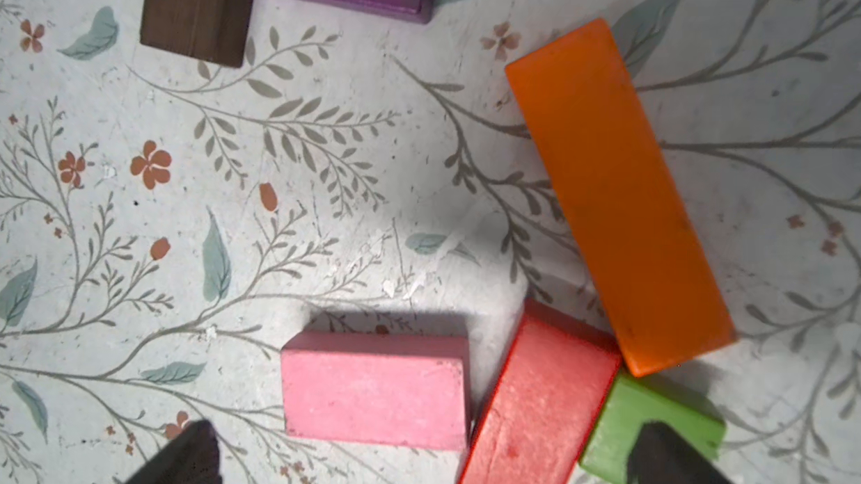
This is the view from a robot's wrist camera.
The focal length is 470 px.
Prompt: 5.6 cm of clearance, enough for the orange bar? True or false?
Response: True.

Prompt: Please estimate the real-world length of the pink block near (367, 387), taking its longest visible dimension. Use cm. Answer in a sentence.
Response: I'd guess 6.0 cm.

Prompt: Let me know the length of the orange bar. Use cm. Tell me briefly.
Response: Roughly 8.8 cm at its longest.

